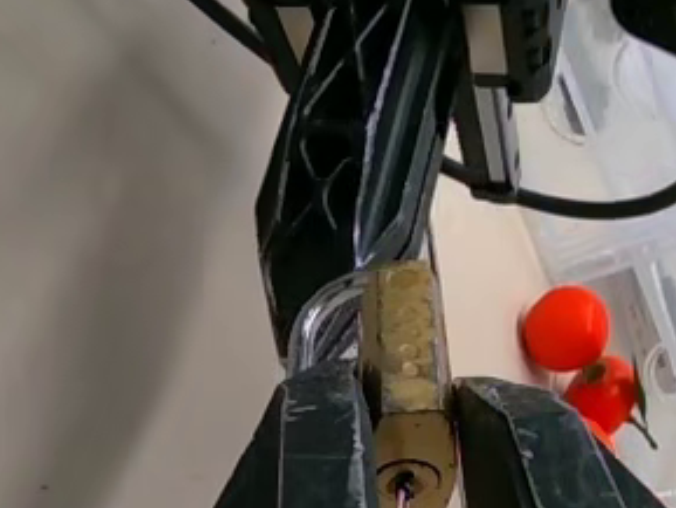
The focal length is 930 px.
Distance of the spot at pixel (x=501, y=342) from the lens? -> 43.1 centimeters
Estimate the distance from the camera to the padlock @ (x=408, y=375). -> 10.1 centimeters
Depth comparison between the spot at pixel (x=199, y=167) and the spot at pixel (x=614, y=385): which is farther? -> the spot at pixel (x=614, y=385)
